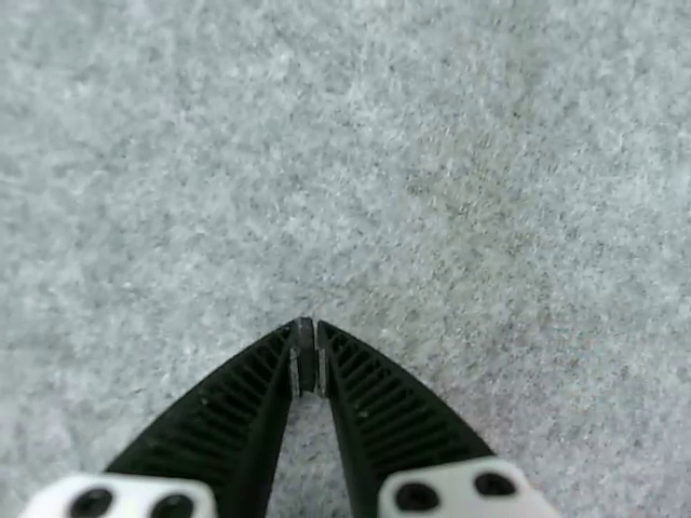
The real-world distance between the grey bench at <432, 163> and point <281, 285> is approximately 54mm.
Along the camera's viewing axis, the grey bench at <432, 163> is 137mm out.
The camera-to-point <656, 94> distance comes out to 154mm.
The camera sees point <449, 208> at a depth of 139mm.
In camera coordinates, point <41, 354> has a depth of 117mm.
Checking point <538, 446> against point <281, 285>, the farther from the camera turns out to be point <538, 446>.
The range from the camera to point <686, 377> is 166mm.
